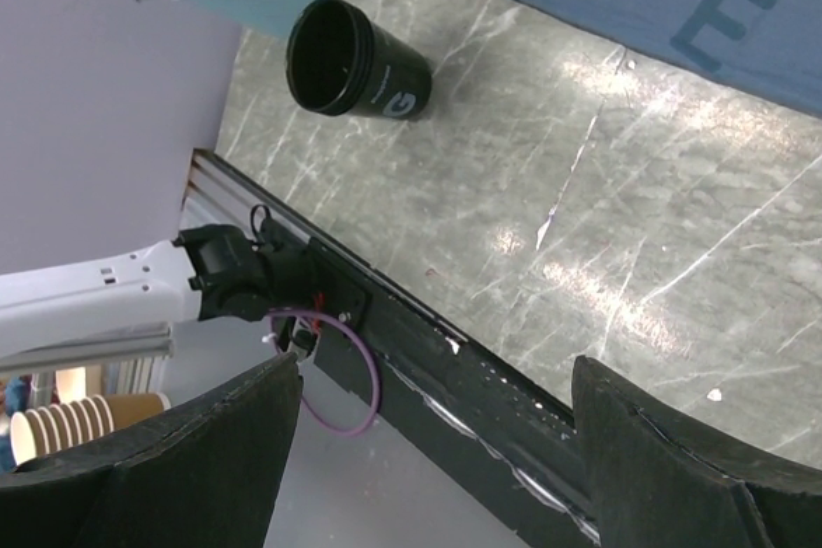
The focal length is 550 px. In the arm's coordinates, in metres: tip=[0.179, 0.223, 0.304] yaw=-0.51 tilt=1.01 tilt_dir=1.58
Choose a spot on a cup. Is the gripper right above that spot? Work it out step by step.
Cup: pixel (332, 76)
Where the gripper would land: (714, 312)
Offset right in the image ≈ -0.304 m
Offset up in the image ≈ 0.203 m
Image right, in the arm's axes = (cos(yaw), sin(yaw)) = (cos(-0.51), sin(-0.51)) = (0.873, -0.488)
Image up, in the arm's axes = (-sin(yaw), cos(yaw)) = (0.488, 0.873)
Move = offset right · image right + offset up · image up = -0.304 · (0.873, -0.488) + 0.203 · (0.488, 0.873) = (-0.166, 0.326) m
Goal = tip + move = (0.179, 0.223) + (-0.166, 0.326) = (0.013, 0.549) m
Length of the move = √((-0.166)² + 0.326²) = 0.366 m
Lined up (within 0.02 m)? 0.366 ≥ 0.02, so no
